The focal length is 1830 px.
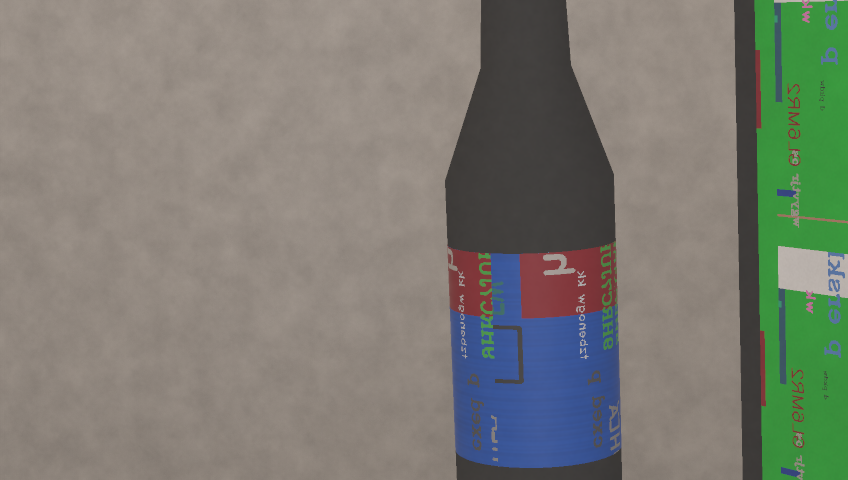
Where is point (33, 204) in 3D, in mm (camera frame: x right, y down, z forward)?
(-655, -60, 3066)

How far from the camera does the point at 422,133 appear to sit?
9.598 ft

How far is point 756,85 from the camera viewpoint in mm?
547

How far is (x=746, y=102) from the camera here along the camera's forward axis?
551mm

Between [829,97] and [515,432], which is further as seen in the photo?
[515,432]

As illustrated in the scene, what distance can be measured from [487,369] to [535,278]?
37 mm

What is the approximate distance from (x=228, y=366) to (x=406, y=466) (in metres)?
0.34

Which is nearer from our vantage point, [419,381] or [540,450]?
[540,450]

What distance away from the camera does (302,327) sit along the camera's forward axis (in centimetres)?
300.8

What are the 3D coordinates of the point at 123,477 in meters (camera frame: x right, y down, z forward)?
(-0.510, 0.403, 3.104)

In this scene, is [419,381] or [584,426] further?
[419,381]

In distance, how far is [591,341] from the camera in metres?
0.63

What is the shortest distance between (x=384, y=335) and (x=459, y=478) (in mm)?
2329

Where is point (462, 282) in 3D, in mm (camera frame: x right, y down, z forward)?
(13, 15, 638)

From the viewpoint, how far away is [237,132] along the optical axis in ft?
9.78

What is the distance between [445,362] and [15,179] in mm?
786

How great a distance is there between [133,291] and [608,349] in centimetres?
247.6

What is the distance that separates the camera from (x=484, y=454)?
640mm

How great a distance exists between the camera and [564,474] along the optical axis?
634mm

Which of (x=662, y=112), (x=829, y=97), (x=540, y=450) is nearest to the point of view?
(x=829, y=97)

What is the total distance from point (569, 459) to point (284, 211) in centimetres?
237.2

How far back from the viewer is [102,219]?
9.995 ft

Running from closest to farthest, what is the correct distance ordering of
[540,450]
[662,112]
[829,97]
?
[829,97]
[540,450]
[662,112]
